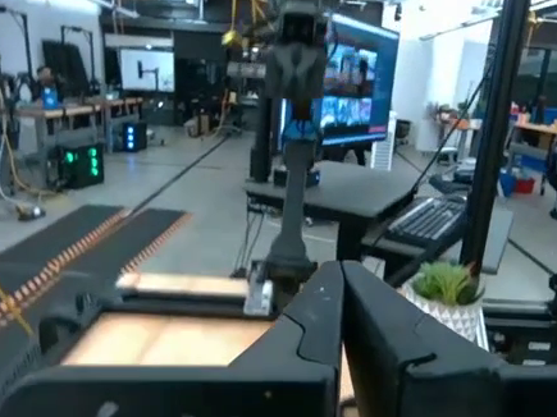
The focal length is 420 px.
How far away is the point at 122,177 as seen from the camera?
17.932 ft

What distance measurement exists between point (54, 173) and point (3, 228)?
1.410 metres

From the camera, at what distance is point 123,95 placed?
243.12 inches

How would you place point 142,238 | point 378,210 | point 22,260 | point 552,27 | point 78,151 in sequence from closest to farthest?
1. point 378,210
2. point 22,260
3. point 142,238
4. point 78,151
5. point 552,27

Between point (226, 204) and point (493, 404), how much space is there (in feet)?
15.002

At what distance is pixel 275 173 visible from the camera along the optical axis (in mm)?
1372

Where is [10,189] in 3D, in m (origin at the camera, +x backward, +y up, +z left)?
(-4.516, 0.195, 2.790)

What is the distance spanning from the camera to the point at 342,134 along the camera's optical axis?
146.6 centimetres

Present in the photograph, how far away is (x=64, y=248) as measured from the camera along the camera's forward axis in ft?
10.645

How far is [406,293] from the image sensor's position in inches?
29.75

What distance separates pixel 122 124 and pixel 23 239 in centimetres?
324.5

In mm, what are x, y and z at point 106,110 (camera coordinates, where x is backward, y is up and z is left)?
(-5923, 1361, 2367)

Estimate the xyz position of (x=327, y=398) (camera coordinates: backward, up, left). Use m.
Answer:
(-0.037, -0.017, -0.004)

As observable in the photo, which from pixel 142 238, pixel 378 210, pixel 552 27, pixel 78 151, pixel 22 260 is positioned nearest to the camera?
pixel 378 210

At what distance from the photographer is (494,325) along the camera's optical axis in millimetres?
851

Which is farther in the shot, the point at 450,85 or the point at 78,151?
the point at 450,85

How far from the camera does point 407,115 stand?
5.747 m

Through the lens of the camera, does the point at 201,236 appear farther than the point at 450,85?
No

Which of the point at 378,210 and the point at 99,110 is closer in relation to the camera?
the point at 378,210

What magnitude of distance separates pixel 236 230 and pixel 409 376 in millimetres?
3763

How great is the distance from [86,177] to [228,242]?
8.078 feet

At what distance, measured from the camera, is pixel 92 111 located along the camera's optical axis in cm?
553.6

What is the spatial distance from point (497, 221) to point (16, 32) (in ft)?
17.825
